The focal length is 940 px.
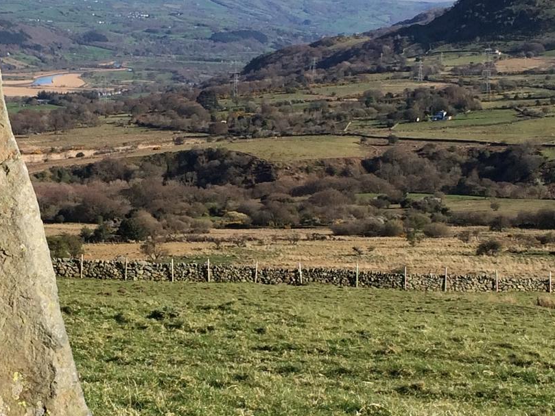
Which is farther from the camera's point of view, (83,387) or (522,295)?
(522,295)

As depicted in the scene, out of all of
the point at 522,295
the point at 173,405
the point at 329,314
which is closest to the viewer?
the point at 173,405

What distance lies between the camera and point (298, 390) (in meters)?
15.3

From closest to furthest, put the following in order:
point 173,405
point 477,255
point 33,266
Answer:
point 33,266 → point 173,405 → point 477,255

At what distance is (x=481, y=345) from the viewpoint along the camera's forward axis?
21729mm

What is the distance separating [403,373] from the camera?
733 inches

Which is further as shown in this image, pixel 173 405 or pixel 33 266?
pixel 173 405

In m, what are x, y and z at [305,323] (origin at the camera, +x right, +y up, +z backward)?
(0.71, -3.02, -24.42)

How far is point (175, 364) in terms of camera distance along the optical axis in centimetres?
1810

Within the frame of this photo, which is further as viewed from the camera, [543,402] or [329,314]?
[329,314]

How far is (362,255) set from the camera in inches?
2777

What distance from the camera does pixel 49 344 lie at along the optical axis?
714 cm

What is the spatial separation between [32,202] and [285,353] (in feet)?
43.8

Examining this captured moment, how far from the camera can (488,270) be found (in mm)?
63317

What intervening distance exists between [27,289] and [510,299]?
34.8m

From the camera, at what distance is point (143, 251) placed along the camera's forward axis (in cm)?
6781

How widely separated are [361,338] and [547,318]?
40.8 feet

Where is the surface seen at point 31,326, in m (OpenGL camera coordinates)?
(-1.91, -0.92, -7.08)

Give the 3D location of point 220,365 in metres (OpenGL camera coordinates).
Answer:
(-1.10, -3.06, -17.97)

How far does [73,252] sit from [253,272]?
75.9 ft

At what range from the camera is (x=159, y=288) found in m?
37.9

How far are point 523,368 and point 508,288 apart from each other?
2521 centimetres

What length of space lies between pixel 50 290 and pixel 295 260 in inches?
2264
